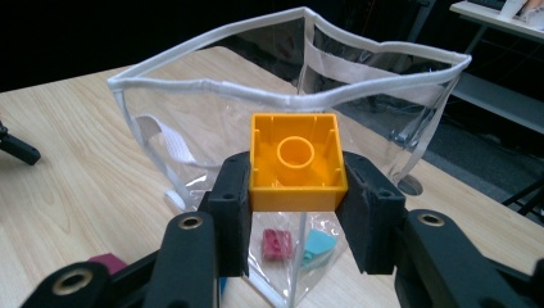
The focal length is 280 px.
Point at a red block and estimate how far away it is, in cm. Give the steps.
Position in the image: (276, 238)
Edge pixels: (277, 230), (277, 259)
Size in the image = 259 − 230 = 29 px
Real size ≈ 3.3 cm
Depth = focal length × real size / size in the image = 280 × 3.3 / 29 = 31.9 cm
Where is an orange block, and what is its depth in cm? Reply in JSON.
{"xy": [293, 191], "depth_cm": 8.8}
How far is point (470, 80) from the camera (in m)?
1.656
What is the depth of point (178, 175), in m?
0.290
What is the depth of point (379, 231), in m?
0.071
